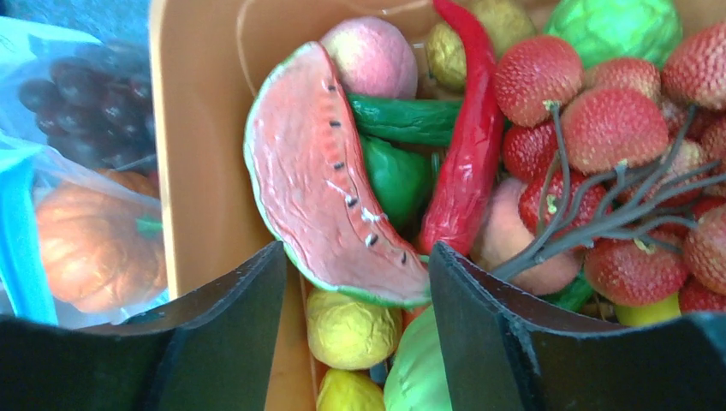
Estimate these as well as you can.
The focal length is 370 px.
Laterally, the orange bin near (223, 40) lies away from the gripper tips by 65 mm left.
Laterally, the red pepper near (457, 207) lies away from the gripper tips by 51 mm right.
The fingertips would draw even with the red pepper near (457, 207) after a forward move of 38 mm.
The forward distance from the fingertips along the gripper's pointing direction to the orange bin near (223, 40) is 93 mm.
